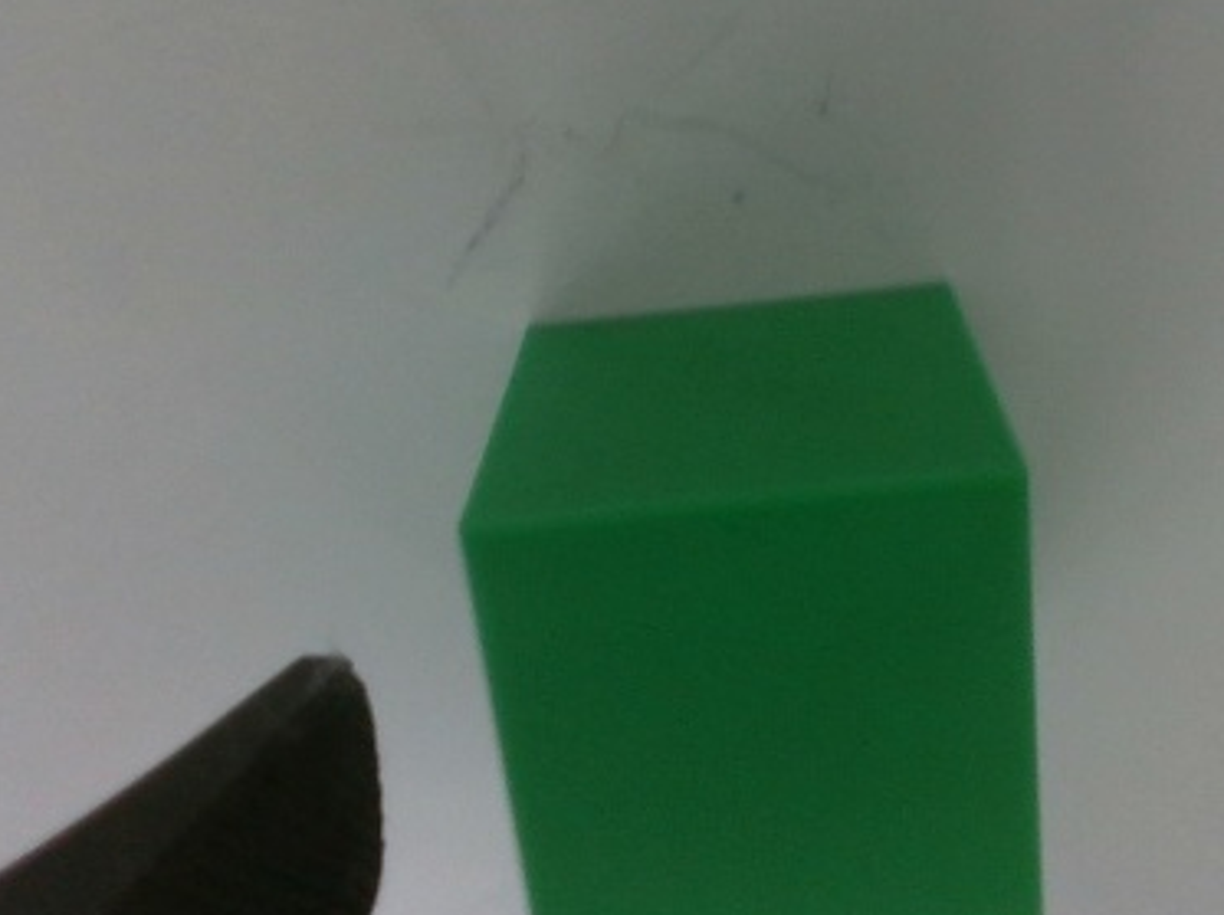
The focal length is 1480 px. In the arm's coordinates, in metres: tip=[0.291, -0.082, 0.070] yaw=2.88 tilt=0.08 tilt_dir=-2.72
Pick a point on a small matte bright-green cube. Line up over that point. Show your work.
Small matte bright-green cube: at (753, 618)
Going straight down, the gripper lands at: (808, 716)
Offset right in the picture ~ -0.006 m
Offset up in the picture ~ 0.010 m
Picture right, in the arm's axes = (cos(yaw), sin(yaw)) = (cos(2.88), sin(2.88)) = (-0.966, 0.259)
Picture up, in the arm's axes = (-sin(yaw), cos(yaw)) = (-0.259, -0.966)
Move = offset right * picture right + offset up * picture up = -0.006 * (-0.966, 0.259) + 0.010 * (-0.259, -0.966) = (0.003, -0.011) m
Target = tip + move = (0.291, -0.082) + (0.003, -0.011) = (0.294, -0.093) m
Length of the move = sqrt(0.003**2 + (-0.011)**2) = 0.011 m
Lined up to begin with (within 0.02 m)? 0.011 < 0.02, so yes
